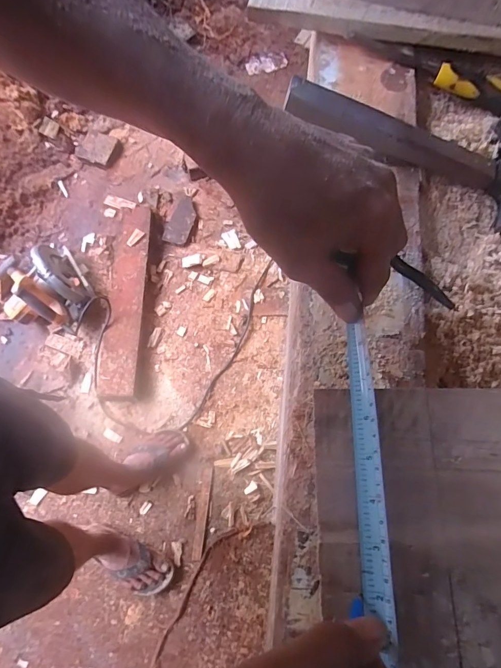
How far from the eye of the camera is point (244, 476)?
3.444 feet

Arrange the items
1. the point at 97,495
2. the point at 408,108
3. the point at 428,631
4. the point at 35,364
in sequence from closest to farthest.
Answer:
the point at 428,631 → the point at 408,108 → the point at 97,495 → the point at 35,364

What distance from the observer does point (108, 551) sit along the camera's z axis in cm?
91.6

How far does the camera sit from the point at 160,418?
115.9 cm

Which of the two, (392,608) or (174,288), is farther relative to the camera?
(174,288)

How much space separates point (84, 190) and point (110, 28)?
1530 mm

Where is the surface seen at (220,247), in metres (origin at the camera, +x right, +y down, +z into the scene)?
(-0.103, -0.295, 1.381)

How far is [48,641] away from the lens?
912 mm

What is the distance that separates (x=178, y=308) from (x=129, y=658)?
0.986 meters

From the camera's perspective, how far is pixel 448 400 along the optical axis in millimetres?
240

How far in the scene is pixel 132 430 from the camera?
3.740 ft

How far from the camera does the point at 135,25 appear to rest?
0.208 m

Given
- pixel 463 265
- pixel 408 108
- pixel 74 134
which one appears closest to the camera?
pixel 463 265

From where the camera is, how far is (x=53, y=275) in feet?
3.754

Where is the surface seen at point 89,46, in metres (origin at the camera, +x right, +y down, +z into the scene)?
(-0.081, -0.144, 0.213)

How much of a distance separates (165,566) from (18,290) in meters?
0.860

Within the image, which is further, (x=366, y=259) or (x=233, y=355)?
(x=233, y=355)

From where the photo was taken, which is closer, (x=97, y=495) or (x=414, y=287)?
(x=414, y=287)

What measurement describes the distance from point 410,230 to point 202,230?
112.8cm

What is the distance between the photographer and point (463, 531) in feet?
0.687

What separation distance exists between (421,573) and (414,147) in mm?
394

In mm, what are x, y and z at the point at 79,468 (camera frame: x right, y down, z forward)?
(-378, 301, 833)

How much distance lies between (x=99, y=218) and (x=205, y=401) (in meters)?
0.839
